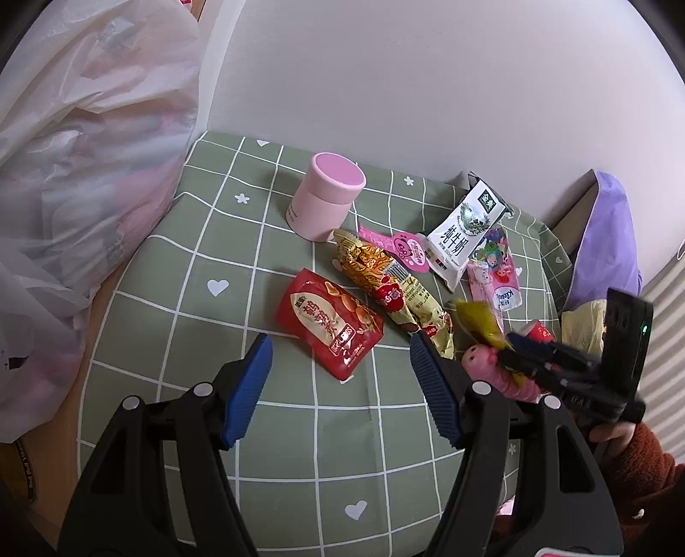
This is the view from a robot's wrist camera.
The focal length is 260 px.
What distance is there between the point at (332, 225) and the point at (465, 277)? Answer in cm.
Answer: 19.9 centimeters
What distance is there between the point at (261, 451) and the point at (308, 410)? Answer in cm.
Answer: 4.2 centimeters
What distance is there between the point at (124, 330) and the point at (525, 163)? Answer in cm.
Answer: 51.2 centimeters
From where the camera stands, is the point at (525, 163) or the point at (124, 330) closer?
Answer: the point at (124, 330)
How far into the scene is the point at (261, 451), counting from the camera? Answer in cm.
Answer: 12.7 centimeters
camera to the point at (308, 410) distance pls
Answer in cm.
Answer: 15.6 centimeters
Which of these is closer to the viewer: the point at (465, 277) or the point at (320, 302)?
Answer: the point at (320, 302)
